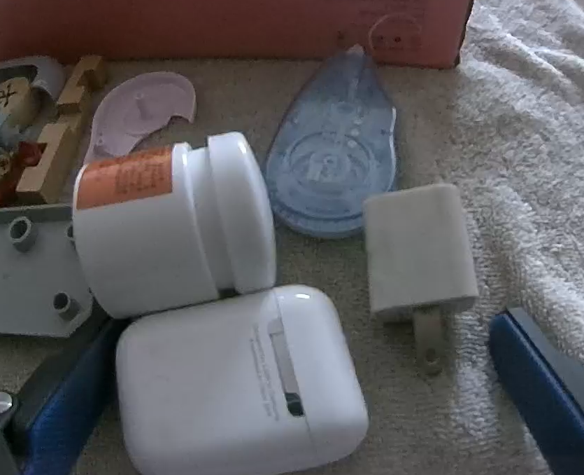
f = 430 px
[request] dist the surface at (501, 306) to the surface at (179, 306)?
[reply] approx. 8.5 centimetres
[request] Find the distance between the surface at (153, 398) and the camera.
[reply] approx. 8.2 centimetres
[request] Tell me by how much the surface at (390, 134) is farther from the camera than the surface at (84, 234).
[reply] approx. 4.4 centimetres
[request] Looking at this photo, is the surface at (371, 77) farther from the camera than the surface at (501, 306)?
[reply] yes
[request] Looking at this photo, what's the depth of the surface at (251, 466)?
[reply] approx. 7.8 centimetres
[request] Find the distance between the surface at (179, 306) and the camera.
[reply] approx. 9.4 centimetres
